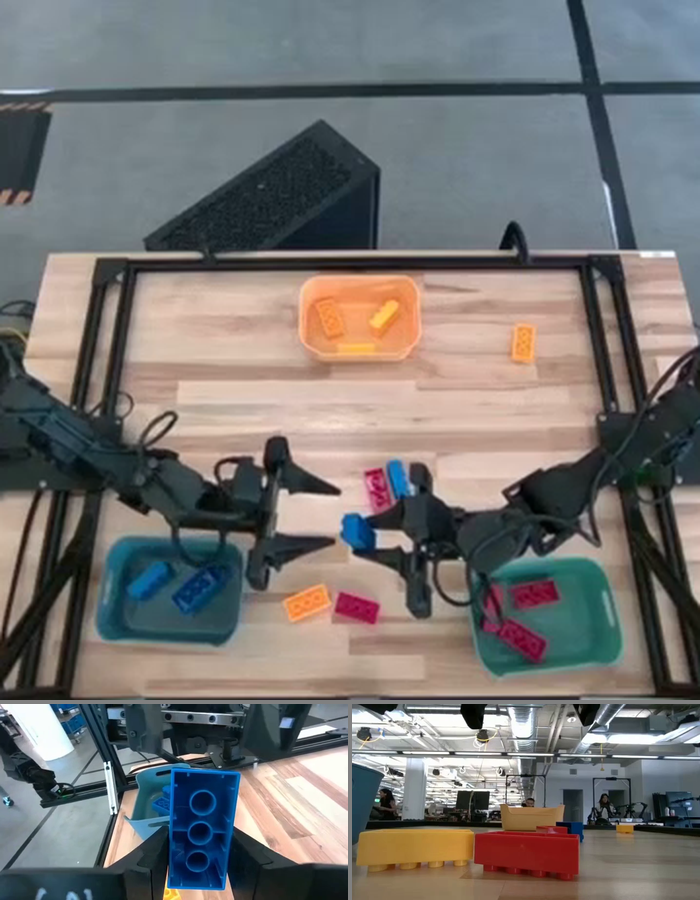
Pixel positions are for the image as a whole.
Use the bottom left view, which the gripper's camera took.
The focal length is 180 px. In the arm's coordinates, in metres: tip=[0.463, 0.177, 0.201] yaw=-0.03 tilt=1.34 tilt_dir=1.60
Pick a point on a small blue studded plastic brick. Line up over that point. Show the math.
Small blue studded plastic brick: at (201, 835)
Spot straight below the gripper: (193, 832)
Gap right in the picture ≈ 0.004 m
Gap up in the picture ≈ -0.009 m
Picture right, in the arm's axes = (cos(yaw), sin(yaw)) = (cos(-0.03), sin(-0.03)) = (1.000, -0.030)
Picture up, in the arm's axes = (-sin(yaw), cos(yaw)) = (0.030, 1.000)
Move = gap right * picture right + gap up * picture up = 0.004 * (1.000, -0.030) + (-0.009) * (0.030, 1.000) = (0.004, -0.009) m
Goal = tip + move = (0.463, 0.177) + (0.004, -0.009) = (0.467, 0.168) m
Distance to move = sqrt(0.004^2 + (-0.009)^2) = 0.010 m
Already lined up (within 0.02 m)? 0.010 < 0.02, so yes
